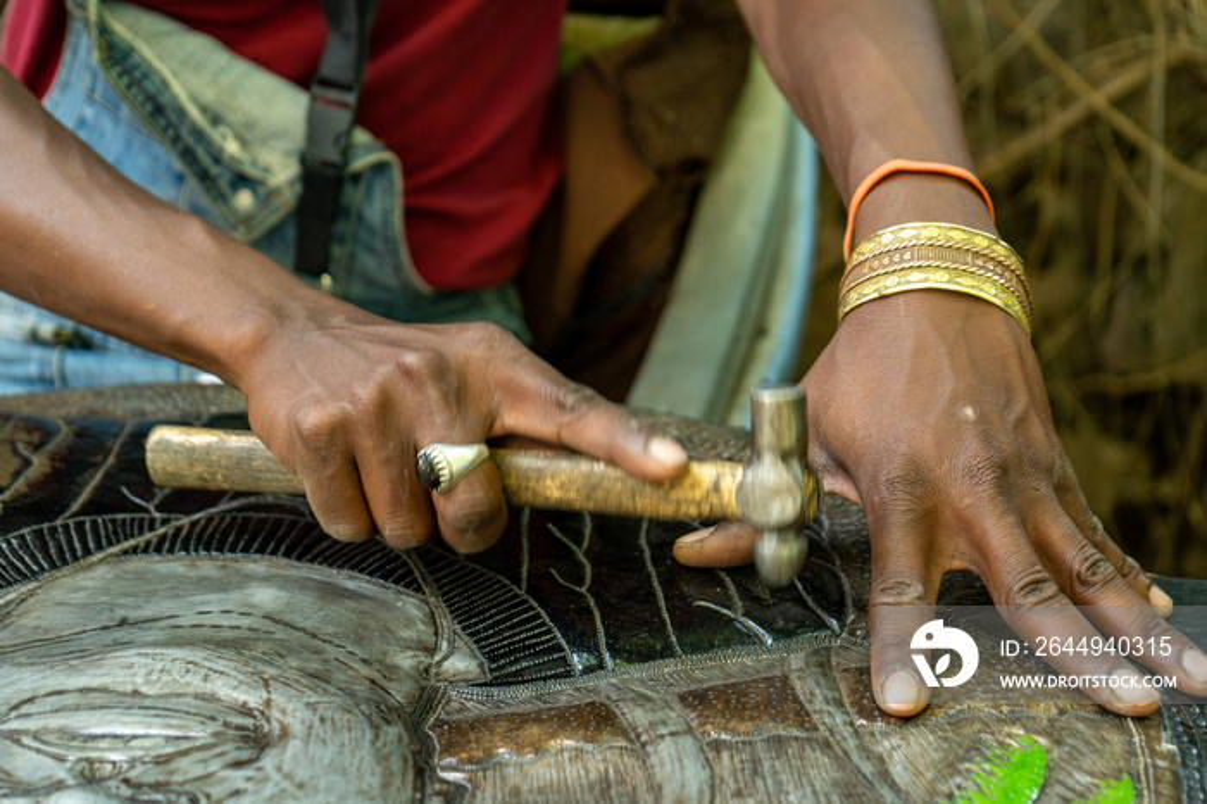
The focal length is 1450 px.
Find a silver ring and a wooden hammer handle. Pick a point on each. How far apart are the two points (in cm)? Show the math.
Silver ring: pixel (447, 463), depth ≈ 49.2 cm
Wooden hammer handle: pixel (514, 471), depth ≈ 51.5 cm
Offset in the image plane ≈ 2.2 cm
Depth offset = 51.5 - 49.2 = 2.3 cm
Straight-line distance = √(offset in the image plane² + depth offset²) = √(2.2² + 2.3²) = 3.2 cm
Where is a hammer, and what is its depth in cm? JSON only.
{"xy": [566, 478], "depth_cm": 51.1}
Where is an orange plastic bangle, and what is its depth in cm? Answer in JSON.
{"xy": [906, 168], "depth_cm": 57.5}
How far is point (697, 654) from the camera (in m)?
0.502
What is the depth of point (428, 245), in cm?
77.0
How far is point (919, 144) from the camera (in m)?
0.585
